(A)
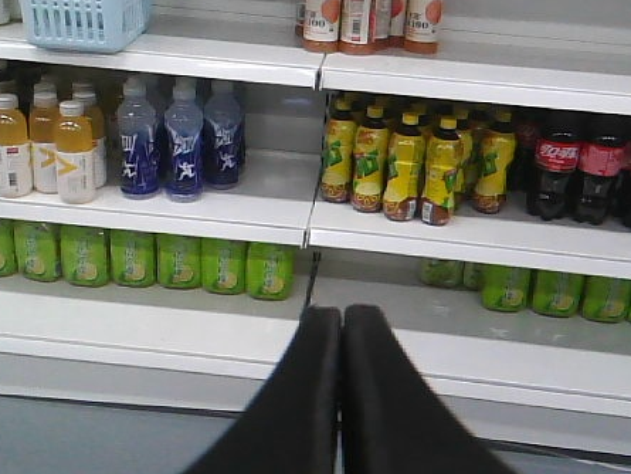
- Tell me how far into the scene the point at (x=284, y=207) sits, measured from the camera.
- Depth: 4.4 feet.
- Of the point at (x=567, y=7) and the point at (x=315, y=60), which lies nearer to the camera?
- The point at (x=315, y=60) is nearer.
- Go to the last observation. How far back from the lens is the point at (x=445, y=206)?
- Roughly 4.2 feet.
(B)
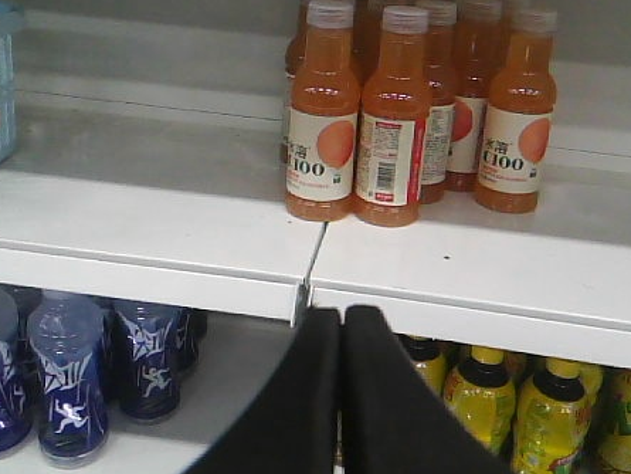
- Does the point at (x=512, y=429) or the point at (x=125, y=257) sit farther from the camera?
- My answer is the point at (x=512, y=429).
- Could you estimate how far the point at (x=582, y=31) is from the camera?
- Approximately 2.5 feet.
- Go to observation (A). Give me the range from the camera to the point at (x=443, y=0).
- It's about 4.1 feet away.
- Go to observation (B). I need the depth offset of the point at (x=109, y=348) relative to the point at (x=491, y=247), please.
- 0.5 feet.
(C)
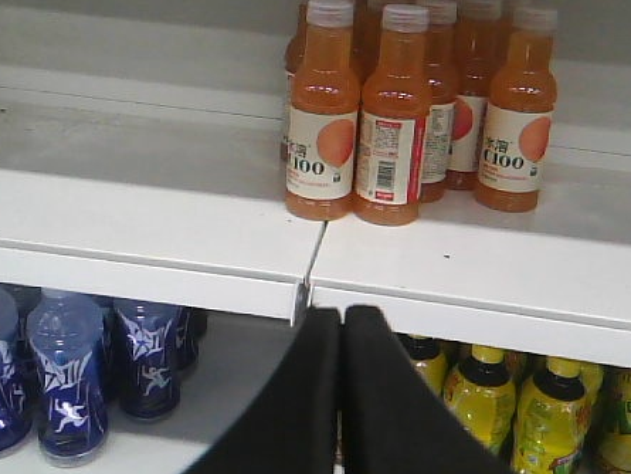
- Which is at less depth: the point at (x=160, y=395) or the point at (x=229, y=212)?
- It looks like the point at (x=229, y=212) is nearer.
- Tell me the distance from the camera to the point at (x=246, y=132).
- It's roughly 2.8 feet from the lens.
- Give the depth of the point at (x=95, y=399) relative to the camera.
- 2.5 feet or so.
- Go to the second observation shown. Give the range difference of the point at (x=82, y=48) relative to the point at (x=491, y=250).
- By about 0.8 feet.
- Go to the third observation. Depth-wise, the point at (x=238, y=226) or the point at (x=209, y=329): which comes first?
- Looks like the point at (x=238, y=226).
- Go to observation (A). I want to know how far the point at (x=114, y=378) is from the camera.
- It's roughly 4.6 feet from the lens.
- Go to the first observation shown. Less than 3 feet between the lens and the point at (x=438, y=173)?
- No.
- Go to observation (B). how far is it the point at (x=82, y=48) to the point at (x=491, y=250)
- Estimated: 1.8 feet.
